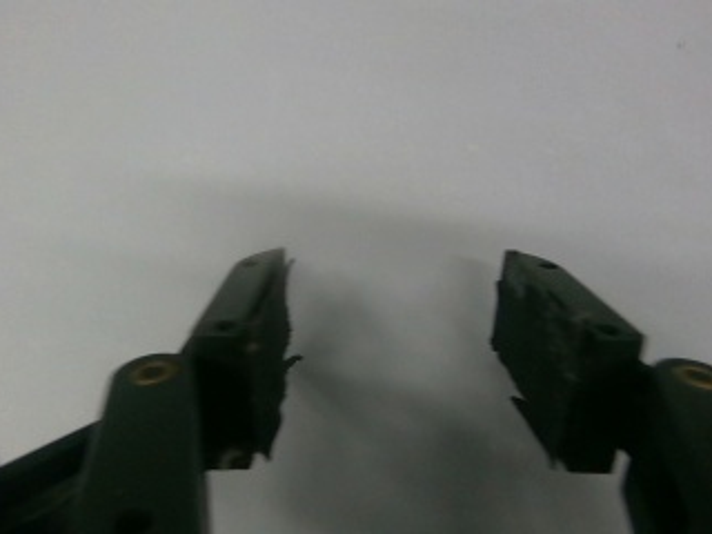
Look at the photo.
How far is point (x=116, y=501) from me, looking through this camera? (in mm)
approximately 48 millimeters
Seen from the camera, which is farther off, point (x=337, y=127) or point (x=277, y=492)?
point (x=337, y=127)
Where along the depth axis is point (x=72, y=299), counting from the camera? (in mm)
approximately 123 millimeters
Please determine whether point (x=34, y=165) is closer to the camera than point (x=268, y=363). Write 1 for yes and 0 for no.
0
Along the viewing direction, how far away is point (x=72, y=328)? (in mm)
approximately 120 millimeters
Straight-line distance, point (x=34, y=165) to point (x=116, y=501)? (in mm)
approximately 130 millimeters
